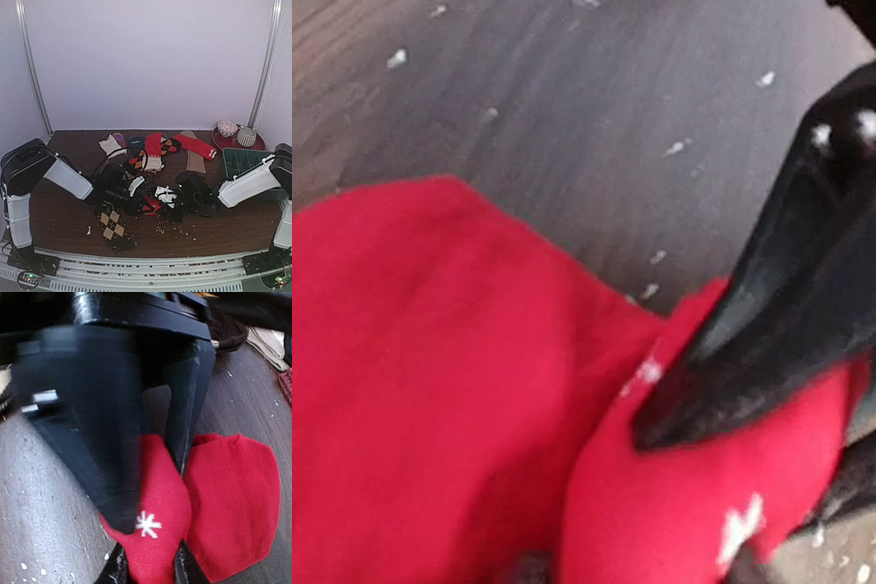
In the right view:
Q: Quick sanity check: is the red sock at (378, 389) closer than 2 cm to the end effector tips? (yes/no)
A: no
